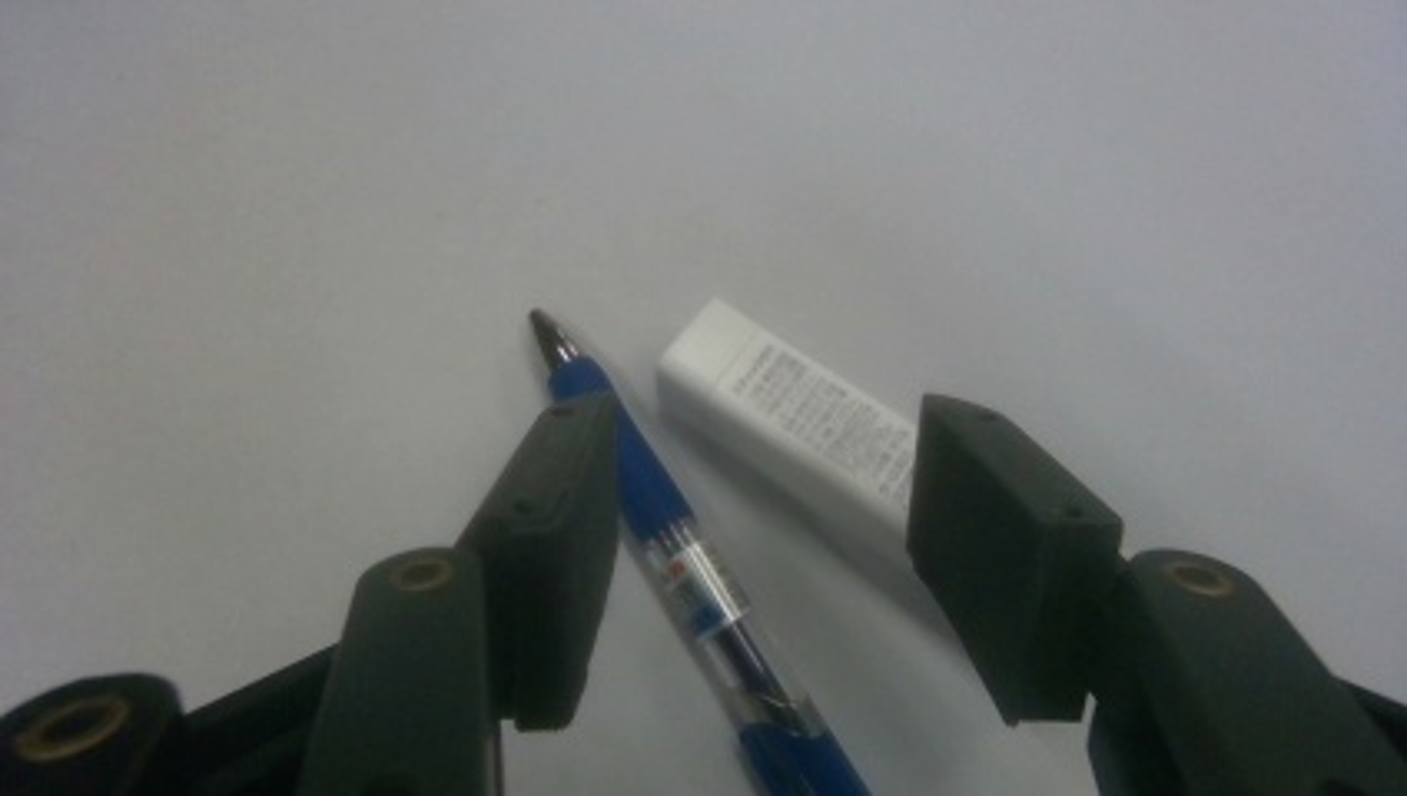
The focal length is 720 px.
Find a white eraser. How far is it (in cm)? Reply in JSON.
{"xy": [748, 389], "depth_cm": 13.1}
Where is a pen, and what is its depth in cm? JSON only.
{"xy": [794, 754], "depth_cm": 11.6}
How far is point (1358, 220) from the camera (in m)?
0.184
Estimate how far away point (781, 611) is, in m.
0.135
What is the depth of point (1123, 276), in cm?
17.2
